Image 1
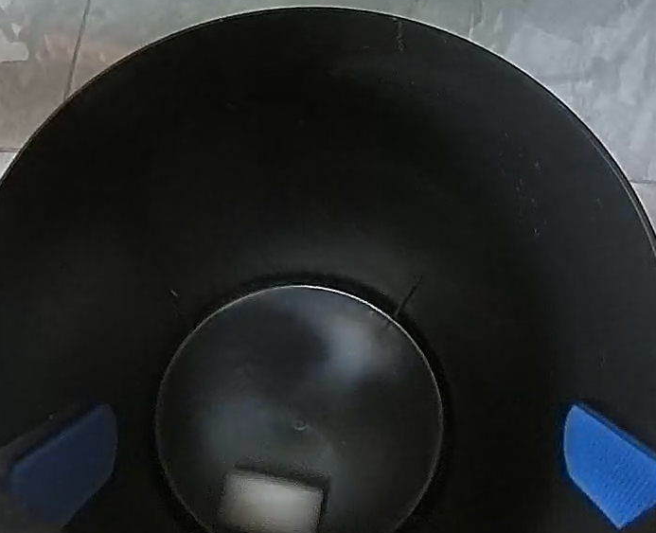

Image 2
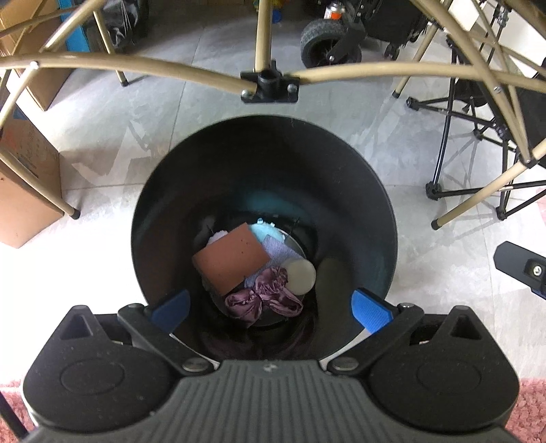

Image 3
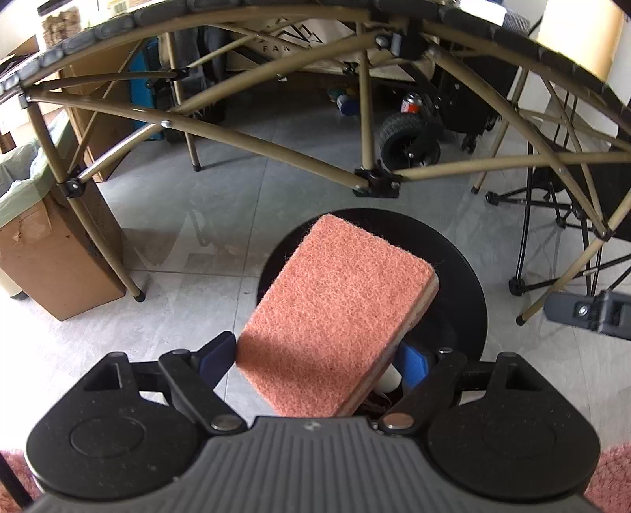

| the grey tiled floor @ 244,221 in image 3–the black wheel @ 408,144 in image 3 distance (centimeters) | 47.7 |
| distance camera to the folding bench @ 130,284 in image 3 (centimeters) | 49.0 |
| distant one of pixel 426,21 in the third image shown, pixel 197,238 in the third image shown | pixel 197,238 in the third image shown |
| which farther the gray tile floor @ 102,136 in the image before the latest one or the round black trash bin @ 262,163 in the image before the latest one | gray tile floor |
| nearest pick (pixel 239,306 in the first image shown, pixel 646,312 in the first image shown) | pixel 646,312 in the first image shown |
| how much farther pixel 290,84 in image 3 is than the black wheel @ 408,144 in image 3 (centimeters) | 36.8 |
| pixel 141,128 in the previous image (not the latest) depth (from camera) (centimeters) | 53.5 |
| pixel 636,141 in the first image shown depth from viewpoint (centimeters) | 53.6 |
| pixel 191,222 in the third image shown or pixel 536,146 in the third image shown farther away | pixel 191,222 in the third image shown |
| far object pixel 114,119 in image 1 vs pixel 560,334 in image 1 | pixel 560,334 in image 1 |
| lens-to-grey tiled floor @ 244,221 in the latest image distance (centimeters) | 67.0 |
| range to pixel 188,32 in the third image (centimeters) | 49.7 |
